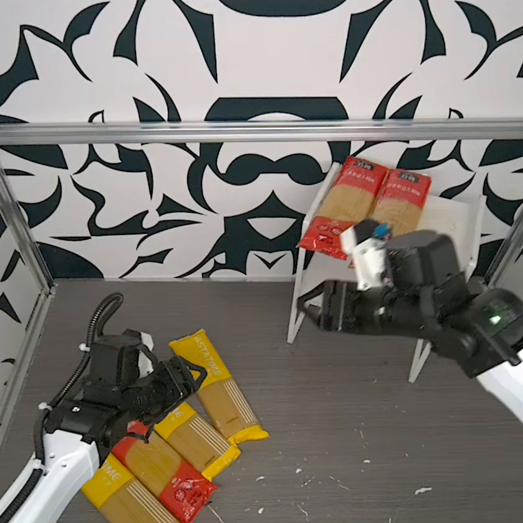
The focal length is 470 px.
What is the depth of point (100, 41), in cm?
84.4
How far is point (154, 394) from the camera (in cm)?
70.2
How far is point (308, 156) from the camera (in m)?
1.031
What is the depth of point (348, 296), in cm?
58.4
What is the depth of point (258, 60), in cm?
87.2
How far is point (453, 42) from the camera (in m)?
0.850
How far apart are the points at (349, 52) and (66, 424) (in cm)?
79.3
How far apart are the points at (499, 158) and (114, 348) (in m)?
0.924
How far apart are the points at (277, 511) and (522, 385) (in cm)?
55.0
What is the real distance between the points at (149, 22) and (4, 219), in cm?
55.7
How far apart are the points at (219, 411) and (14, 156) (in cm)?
69.7
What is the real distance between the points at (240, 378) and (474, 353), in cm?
63.6
